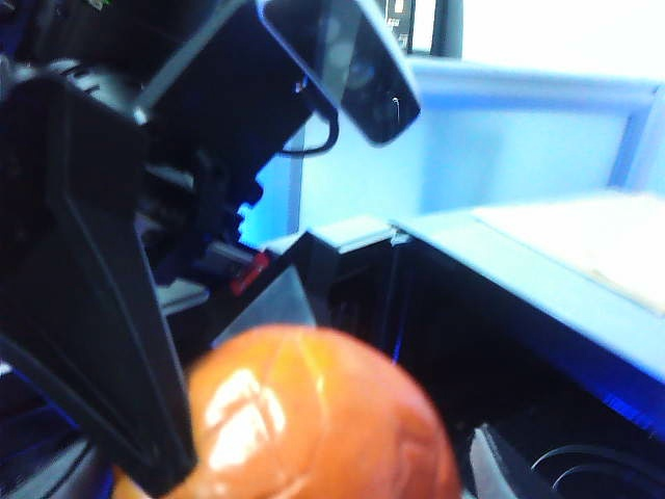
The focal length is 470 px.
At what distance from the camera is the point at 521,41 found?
3.073ft

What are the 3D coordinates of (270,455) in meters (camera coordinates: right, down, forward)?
(-0.011, 0.035, 0.080)

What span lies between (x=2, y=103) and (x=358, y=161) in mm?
437

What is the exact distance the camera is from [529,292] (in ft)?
0.84

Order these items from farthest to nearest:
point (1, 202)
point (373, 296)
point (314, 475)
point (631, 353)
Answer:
point (373, 296), point (631, 353), point (1, 202), point (314, 475)

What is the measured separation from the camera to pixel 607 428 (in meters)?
0.47

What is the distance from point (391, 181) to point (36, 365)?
484 millimetres

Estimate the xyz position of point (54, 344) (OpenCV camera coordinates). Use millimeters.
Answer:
(-56, 19, 93)

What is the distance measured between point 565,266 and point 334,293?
145mm

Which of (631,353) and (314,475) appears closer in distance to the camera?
(314,475)

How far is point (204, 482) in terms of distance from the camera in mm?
81

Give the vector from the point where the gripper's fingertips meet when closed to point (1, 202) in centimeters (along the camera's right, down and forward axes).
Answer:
(-6.4, -4.7, 0.7)

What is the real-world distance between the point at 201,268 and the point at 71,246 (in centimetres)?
9.2

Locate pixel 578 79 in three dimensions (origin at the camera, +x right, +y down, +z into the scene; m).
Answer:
(0.304, -0.213, 0.602)

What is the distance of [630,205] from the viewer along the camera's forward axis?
42.0 centimetres

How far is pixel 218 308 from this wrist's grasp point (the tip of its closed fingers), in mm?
106

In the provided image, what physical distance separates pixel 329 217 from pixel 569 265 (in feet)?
0.92

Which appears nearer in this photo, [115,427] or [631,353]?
[115,427]

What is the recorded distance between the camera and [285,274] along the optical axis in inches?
7.38

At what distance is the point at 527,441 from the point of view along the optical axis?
0.45 meters

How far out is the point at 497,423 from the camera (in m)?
0.46

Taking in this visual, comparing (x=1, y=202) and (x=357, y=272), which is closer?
(x=1, y=202)

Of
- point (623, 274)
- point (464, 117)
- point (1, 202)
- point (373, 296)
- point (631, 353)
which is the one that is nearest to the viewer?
point (1, 202)

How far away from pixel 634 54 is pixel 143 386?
89.8 cm

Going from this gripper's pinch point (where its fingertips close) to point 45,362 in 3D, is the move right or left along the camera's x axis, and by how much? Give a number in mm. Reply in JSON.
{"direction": "left", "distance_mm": 46}

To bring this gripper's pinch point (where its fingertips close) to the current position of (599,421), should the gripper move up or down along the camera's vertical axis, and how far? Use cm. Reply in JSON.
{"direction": "down", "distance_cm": 13.9}

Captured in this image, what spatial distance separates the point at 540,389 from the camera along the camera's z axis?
515mm
